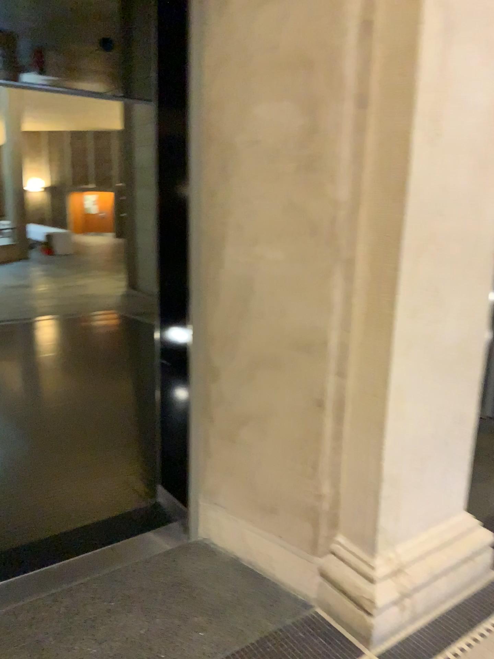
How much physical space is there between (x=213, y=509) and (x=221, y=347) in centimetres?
73

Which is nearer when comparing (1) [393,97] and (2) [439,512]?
(1) [393,97]

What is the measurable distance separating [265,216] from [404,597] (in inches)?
56.0

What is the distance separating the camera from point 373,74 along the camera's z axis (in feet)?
5.43

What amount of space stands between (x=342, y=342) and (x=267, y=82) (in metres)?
0.91

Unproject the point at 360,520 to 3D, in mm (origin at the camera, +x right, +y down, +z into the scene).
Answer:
(410, 710, 1976)

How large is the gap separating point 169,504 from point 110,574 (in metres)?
0.50

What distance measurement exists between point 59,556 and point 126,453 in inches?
40.6

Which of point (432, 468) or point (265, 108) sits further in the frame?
point (432, 468)

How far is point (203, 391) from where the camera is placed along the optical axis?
7.47 ft

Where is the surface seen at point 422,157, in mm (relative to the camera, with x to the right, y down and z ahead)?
(552, -518, 1725)

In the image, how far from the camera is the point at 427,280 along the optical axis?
1.83 meters

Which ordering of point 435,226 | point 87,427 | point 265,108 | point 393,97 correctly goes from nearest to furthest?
point 393,97 → point 435,226 → point 265,108 → point 87,427

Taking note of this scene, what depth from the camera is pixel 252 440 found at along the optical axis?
2.15 m

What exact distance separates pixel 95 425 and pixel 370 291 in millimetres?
2555

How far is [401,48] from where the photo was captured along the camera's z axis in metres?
1.61

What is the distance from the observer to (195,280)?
7.12ft

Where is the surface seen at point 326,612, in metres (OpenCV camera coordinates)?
(0.29, 1.05, 1.99)

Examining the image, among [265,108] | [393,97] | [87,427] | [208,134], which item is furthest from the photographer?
[87,427]

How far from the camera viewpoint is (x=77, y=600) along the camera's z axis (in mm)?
2045

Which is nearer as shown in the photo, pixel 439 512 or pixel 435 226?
pixel 435 226

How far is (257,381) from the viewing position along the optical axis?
2.09 m

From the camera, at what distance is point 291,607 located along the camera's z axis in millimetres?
2047
